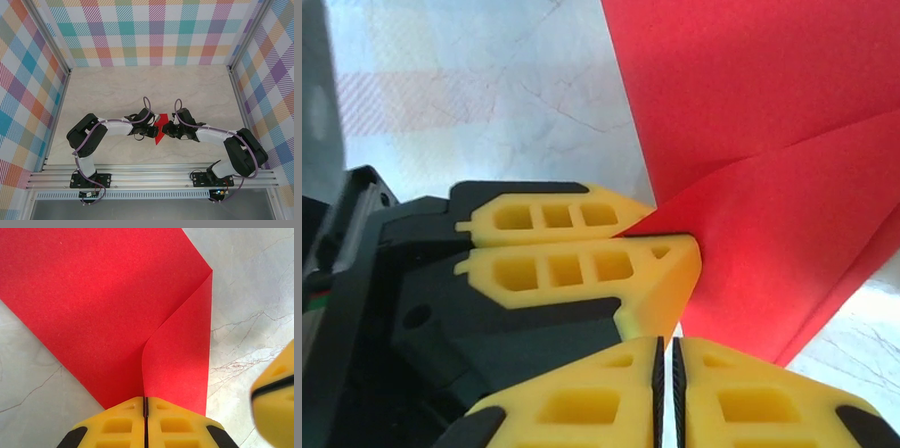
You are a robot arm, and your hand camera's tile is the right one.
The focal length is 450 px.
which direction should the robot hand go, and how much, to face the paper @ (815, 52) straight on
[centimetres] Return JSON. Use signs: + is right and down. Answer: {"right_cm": 3.3, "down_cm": -5.6}
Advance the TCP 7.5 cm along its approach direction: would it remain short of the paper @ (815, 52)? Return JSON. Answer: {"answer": false}
